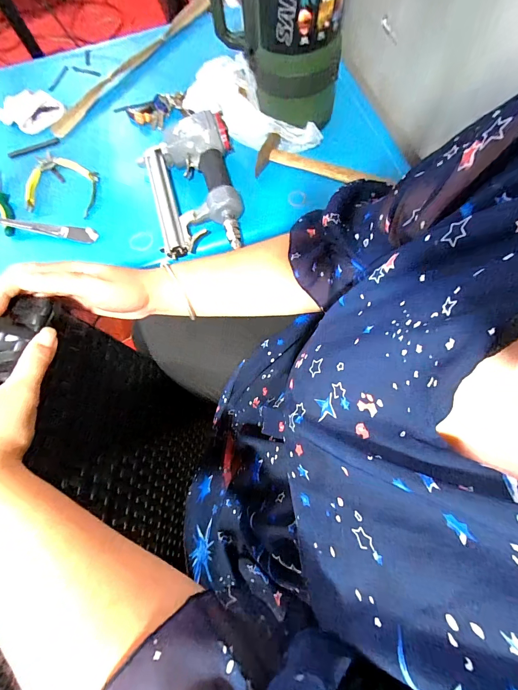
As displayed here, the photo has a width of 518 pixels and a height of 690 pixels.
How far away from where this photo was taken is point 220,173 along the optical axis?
20.49 inches

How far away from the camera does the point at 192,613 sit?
16.7 cm

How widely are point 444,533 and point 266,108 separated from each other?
2.178 ft

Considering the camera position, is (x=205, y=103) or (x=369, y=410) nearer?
(x=369, y=410)

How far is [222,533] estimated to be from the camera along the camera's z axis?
0.46 meters

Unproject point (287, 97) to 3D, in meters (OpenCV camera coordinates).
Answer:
(0.048, -0.417, 0.532)

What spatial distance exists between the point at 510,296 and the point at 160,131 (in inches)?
26.94

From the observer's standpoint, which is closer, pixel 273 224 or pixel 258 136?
pixel 273 224

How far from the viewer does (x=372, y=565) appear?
0.18 metres

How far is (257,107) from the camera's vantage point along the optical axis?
57.2 centimetres

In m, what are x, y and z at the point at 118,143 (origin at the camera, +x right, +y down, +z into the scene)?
(-0.271, -0.388, 0.606)

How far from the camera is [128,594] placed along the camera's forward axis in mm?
167

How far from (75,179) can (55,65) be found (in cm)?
35.4

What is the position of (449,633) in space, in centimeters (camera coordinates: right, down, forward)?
(8.5, 12.9, 14.1)

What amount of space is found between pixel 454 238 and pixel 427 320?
0.158 ft

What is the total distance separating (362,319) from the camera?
23.7cm

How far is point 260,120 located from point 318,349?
0.53m

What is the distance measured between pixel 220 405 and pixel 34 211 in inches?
19.24

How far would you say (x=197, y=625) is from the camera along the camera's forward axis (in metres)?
0.16

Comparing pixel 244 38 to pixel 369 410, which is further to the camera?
pixel 244 38

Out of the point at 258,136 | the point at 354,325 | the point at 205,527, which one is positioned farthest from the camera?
the point at 258,136

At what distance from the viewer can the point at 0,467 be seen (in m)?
0.20

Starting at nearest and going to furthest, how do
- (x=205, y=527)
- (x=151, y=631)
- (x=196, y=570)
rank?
(x=151, y=631) < (x=196, y=570) < (x=205, y=527)
